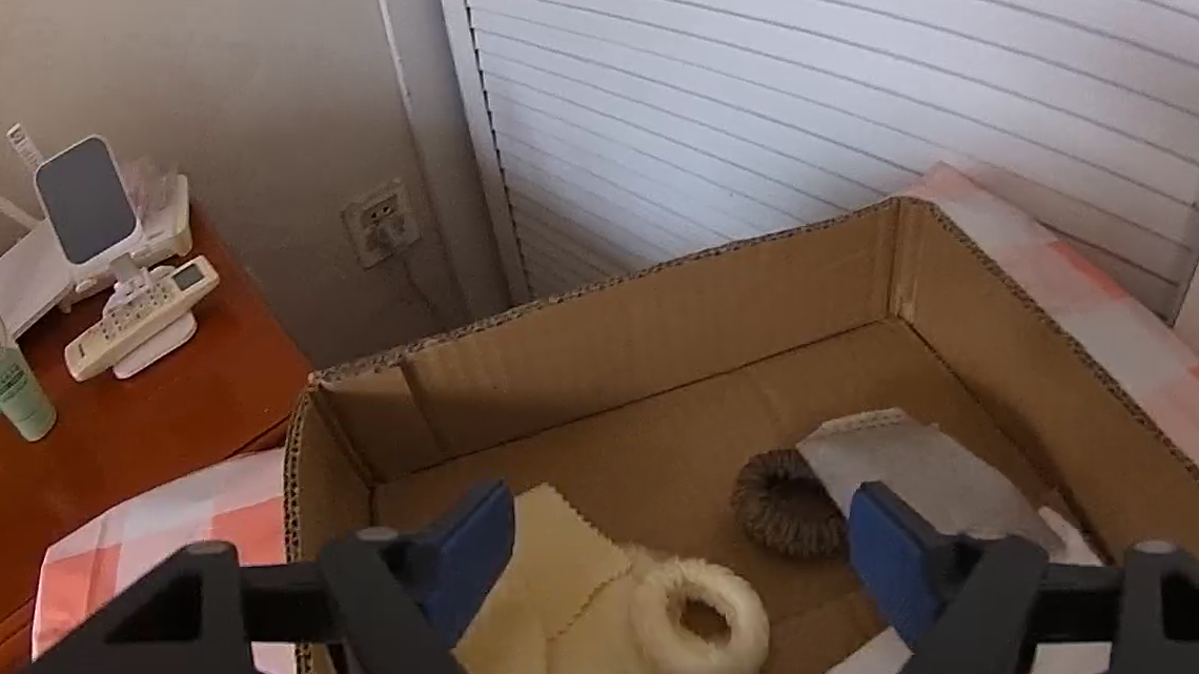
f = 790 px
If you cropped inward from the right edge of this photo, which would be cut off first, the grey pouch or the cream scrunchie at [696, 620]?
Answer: the grey pouch
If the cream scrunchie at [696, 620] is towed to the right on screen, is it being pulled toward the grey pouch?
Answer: yes
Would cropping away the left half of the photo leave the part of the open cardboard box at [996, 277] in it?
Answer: yes
